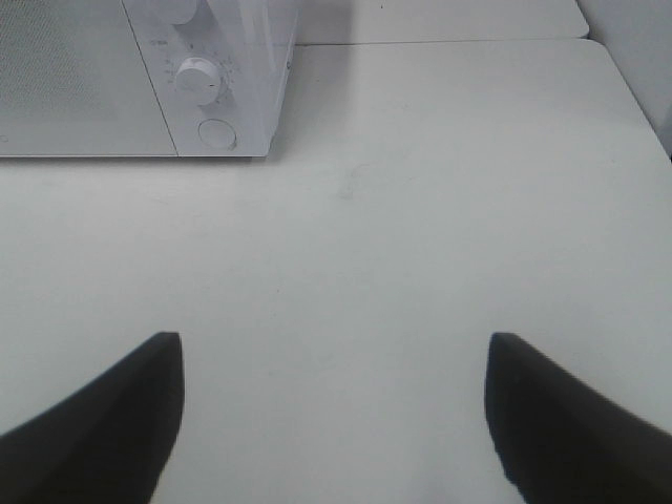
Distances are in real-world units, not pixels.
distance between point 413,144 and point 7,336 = 0.406 m
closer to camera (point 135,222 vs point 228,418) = Point 228,418
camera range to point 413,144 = 0.554 m
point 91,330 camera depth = 0.417 m
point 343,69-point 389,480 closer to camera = Point 389,480
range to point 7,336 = 0.417 m
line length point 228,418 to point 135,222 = 0.223 m
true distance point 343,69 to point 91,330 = 0.424 m
